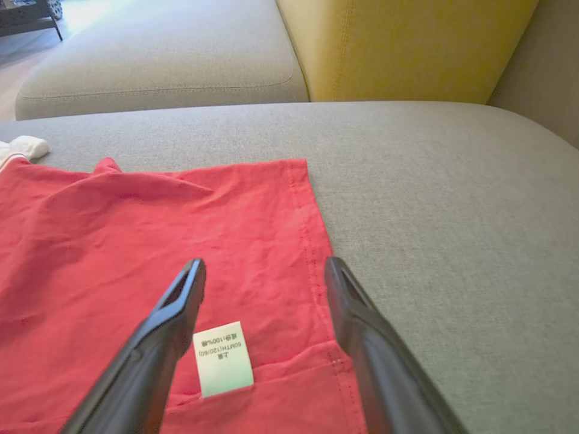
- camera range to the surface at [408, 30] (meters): 0.471
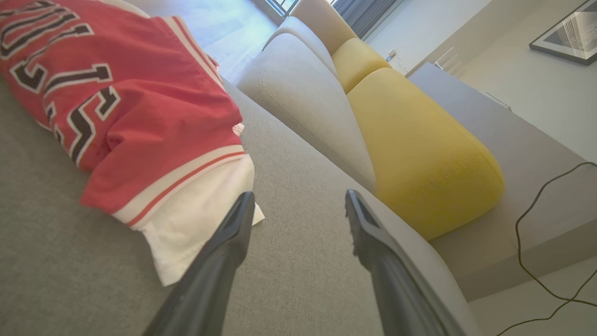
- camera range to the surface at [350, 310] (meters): 0.265
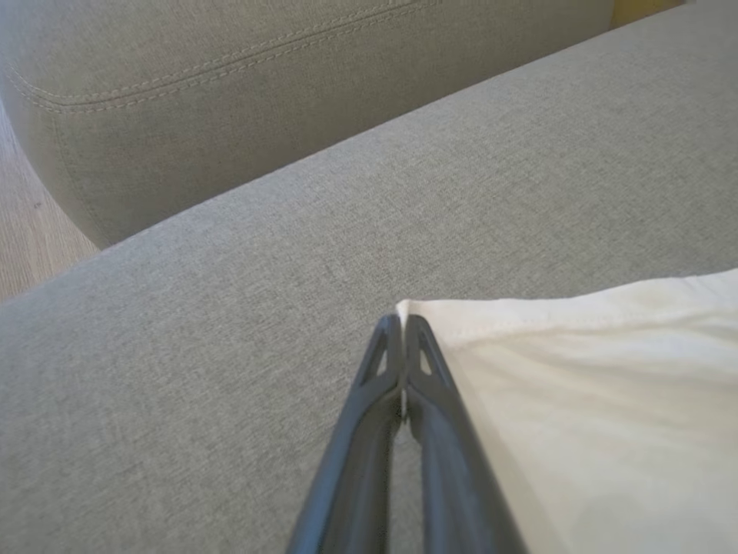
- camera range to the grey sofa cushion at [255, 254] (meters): 0.151
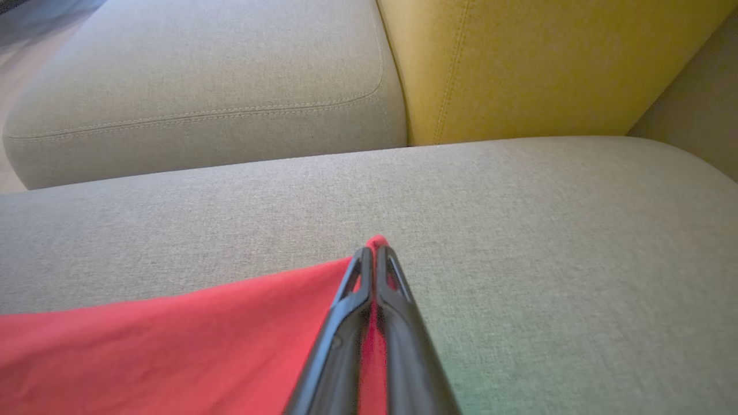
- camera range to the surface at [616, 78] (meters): 0.291
